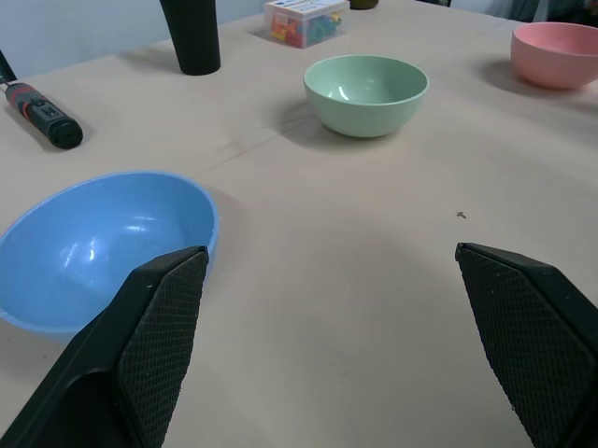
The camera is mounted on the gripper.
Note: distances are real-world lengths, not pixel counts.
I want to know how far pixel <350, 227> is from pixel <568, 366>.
24.4 cm
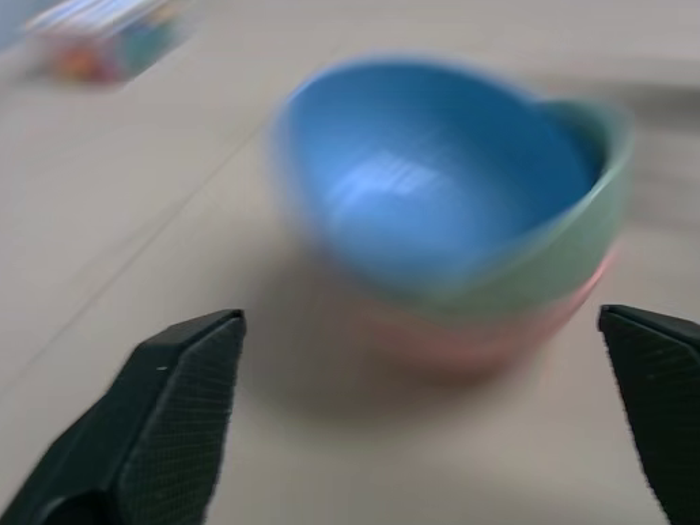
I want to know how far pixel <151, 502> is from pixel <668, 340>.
7.4 cm
